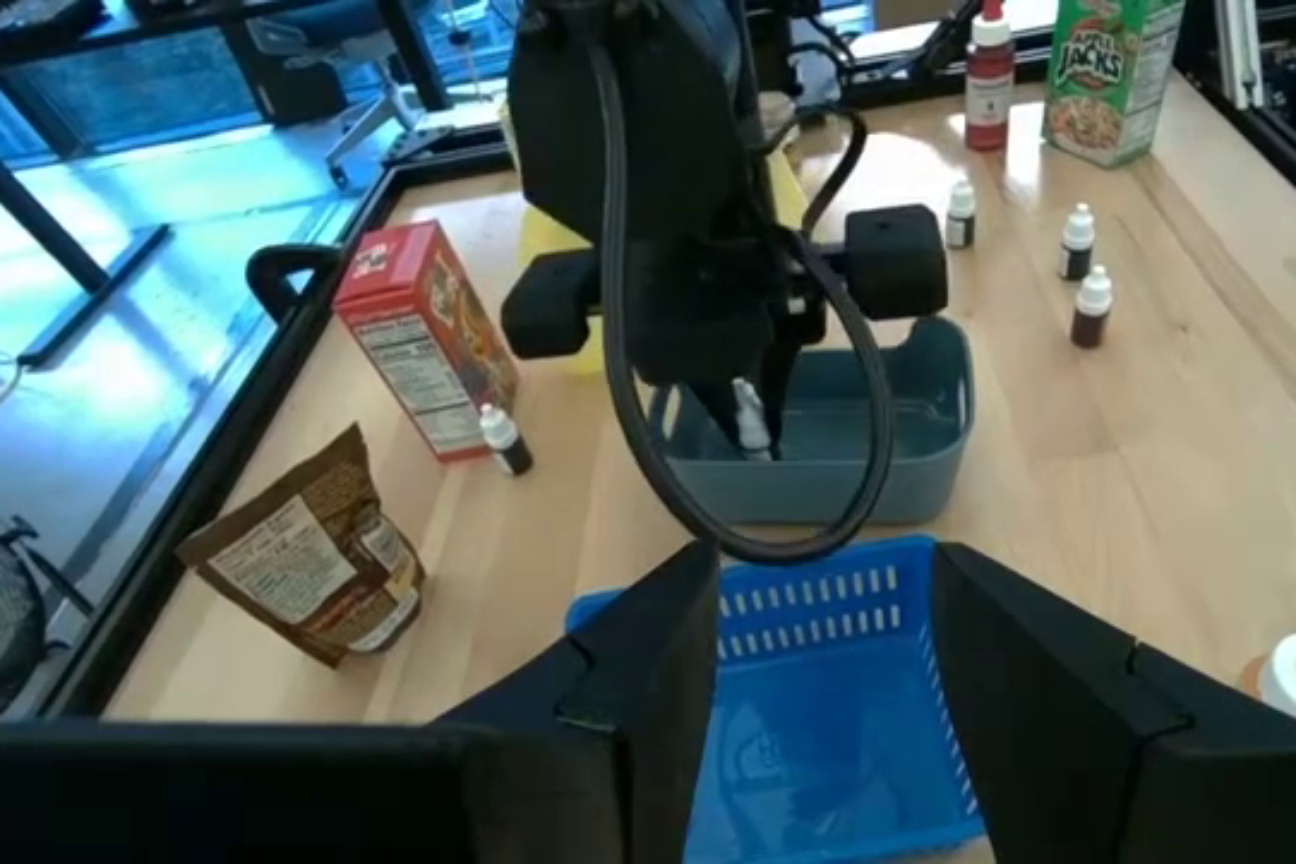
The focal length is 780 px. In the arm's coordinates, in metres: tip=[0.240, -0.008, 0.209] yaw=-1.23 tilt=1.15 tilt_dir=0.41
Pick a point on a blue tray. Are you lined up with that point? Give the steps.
Blue tray: pixel (831, 781)
Spot straight below the gripper: below the image
Error right in the image ≈ -0.012 m
Error up in the image ≈ 0.060 m
Image right, in the arm's axes = (cos(yaw), sin(yaw)) = (cos(-1.23), sin(-1.23)) = (0.334, -0.942)
Image up, in the arm's axes = (-sin(yaw), cos(yaw)) = (0.942, 0.334)
Move = error right × image right + error up × image up = -0.012 × (0.334, -0.942) + 0.060 × (0.942, 0.334) = (0.053, 0.031) m
New position = tip + move = (0.240, -0.008) + (0.053, 0.031) = (0.293, 0.023) m
Distance to move = √(0.053² + 0.031²) = 0.061 m
Lined up (within 0.02 m)? 0.061 ≥ 0.02, so no
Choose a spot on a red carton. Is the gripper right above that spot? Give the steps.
Red carton: pixel (411, 313)
Spot straight below the gripper: below the image
Error right in the image ≈ -0.203 m
Error up in the image ≈ 0.261 m
Image right, in the arm's axes = (cos(yaw), sin(yaw)) = (cos(-1.23), sin(-1.23)) = (0.334, -0.942)
Image up, in the arm's axes = (-sin(yaw), cos(yaw)) = (0.942, 0.334)
Move = error right × image right + error up × image up = -0.203 × (0.334, -0.942) + 0.261 × (0.942, 0.334) = (0.178, 0.278) m
New position = tip + move = (0.240, -0.008) + (0.178, 0.278) = (0.418, 0.270) m
Distance to move = √(0.178² + 0.278²) = 0.330 m
Lined up (within 0.02 m)? 0.330 ≥ 0.02, so no
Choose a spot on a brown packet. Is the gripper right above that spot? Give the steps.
Brown packet: pixel (303, 555)
Spot straight below the gripper: below the image
Error right in the image ≈ -0.231 m
Error up in the image ≈ 0.140 m
Image right, in the arm's axes = (cos(yaw), sin(yaw)) = (cos(-1.23), sin(-1.23)) = (0.334, -0.942)
Image up, in the arm's axes = (-sin(yaw), cos(yaw)) = (0.942, 0.334)
Move = error right × image right + error up × image up = -0.231 × (0.334, -0.942) + 0.140 × (0.942, 0.334) = (0.055, 0.264) m
New position = tip + move = (0.240, -0.008) + (0.055, 0.264) = (0.295, 0.256) m
Distance to move = √(0.055² + 0.264²) = 0.270 m
Lined up (within 0.02 m)? 0.270 ≥ 0.02, so no
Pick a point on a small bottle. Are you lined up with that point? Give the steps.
Small bottle: pixel (500, 433)
Spot straight below the gripper: below the image
Error right in the image ≈ -0.180 m
Error up in the image ≈ 0.246 m
Image right, in the arm's axes = (cos(yaw), sin(yaw)) = (cos(-1.23), sin(-1.23)) = (0.334, -0.942)
Image up, in the arm's axes = (-sin(yaw), cos(yaw)) = (0.942, 0.334)
Move = error right × image right + error up × image up = -0.180 × (0.334, -0.942) + 0.246 × (0.942, 0.334) = (0.172, 0.252) m
New position = tip + move = (0.240, -0.008) + (0.172, 0.252) = (0.412, 0.244) m
Distance to move = √(0.172² + 0.252²) = 0.305 m
Lined up (within 0.02 m)? 0.305 ≥ 0.02, so no
